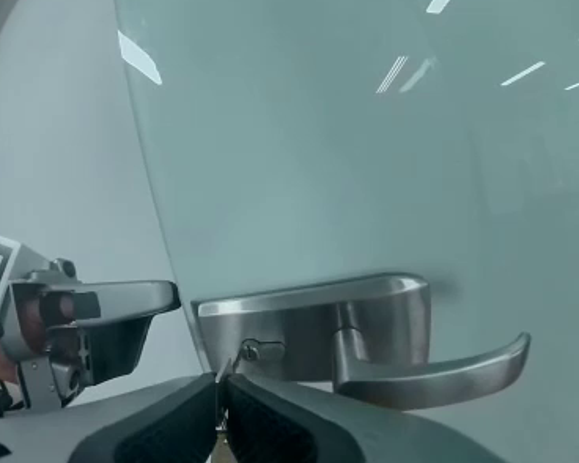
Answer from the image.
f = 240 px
In the real scene, pixel 398,276 and the keyhole located at 250,356 are separated by 11.9 centimeters, point to point.
In this image, the keyhole located at 250,356 is behind pixel 142,408 by roughly 10.7 centimeters.
Pixel 398,276 is at a depth of 16.2 centimeters.
